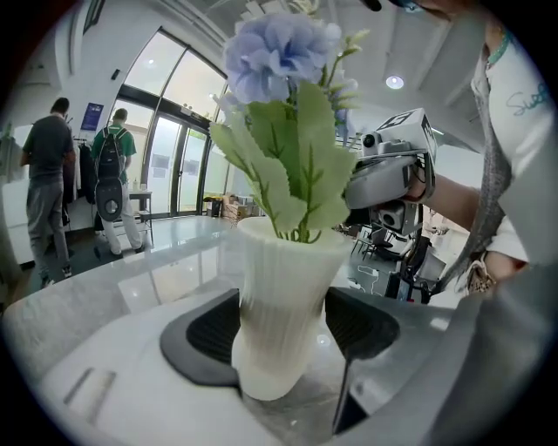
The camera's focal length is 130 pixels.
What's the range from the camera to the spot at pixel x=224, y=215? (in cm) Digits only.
379
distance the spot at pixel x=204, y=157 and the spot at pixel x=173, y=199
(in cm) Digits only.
141
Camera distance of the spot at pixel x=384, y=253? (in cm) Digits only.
272
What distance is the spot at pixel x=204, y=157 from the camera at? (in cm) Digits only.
310
